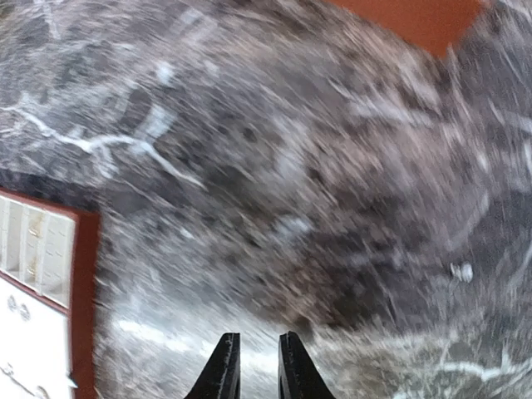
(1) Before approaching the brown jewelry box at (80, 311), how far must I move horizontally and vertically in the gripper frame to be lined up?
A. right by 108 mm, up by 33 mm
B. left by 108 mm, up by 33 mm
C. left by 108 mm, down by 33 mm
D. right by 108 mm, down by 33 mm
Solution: C. left by 108 mm, down by 33 mm
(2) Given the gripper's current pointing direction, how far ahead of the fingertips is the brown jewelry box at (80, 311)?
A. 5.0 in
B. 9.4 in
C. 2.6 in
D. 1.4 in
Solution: D. 1.4 in
